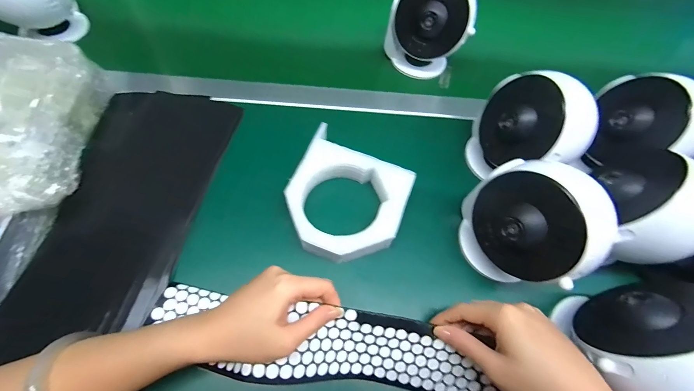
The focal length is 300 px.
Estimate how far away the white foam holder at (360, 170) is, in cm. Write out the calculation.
Endpoints: (292, 174), (397, 231)
Physical size ~ 13.1 cm
Size in pixels = sqrt((397 - 292)**2 + (231 - 174)**2) = 119 px
Distance = focal length * physical size / size in pixels = 300 * 13.1 / 119 = 33.0 cm
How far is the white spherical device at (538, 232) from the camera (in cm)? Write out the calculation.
Endpoints: (458, 230), (618, 230)
Physical size ~ 14.6 cm
Size in pixels = 618 - 458 = 160 px
Distance = focal length * physical size / size in pixels = 300 * 14.6 / 160 = 27.4 cm
